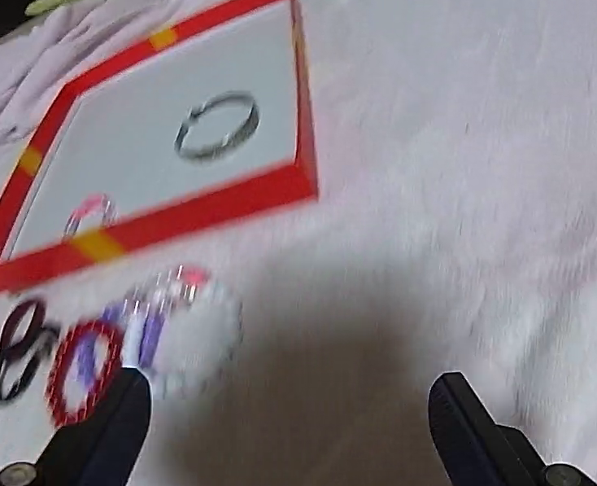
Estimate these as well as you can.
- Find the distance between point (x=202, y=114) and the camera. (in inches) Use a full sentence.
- In camera coordinates, point (x=202, y=114) has a depth of 14.1 in.
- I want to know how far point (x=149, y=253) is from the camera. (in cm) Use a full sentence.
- Point (x=149, y=253) has a depth from the camera of 29.5 cm.
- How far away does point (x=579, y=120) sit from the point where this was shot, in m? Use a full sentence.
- From where the picture was taken, point (x=579, y=120) is about 0.243 m away.
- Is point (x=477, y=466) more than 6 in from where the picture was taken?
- nope
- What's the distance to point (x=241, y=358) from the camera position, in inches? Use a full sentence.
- Looking through the camera, point (x=241, y=358) is about 8.9 in away.
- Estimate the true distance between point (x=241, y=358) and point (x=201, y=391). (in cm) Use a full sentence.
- The distance of point (x=241, y=358) from point (x=201, y=391) is about 2.4 cm.
